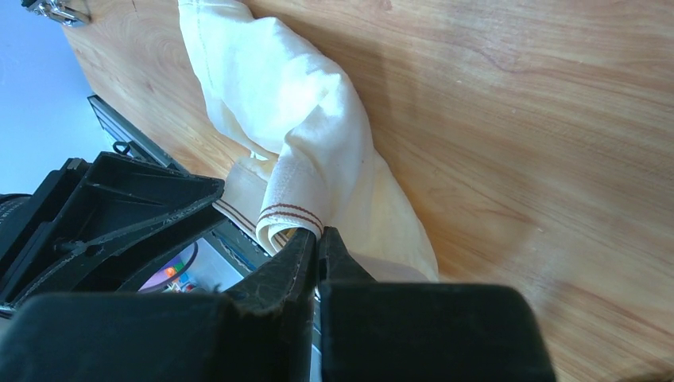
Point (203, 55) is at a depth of 0.218 m.
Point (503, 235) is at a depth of 0.165 m.
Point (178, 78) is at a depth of 0.348 m.
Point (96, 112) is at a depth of 0.753 m.
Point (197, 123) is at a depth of 0.370 m.
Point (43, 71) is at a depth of 0.655 m.
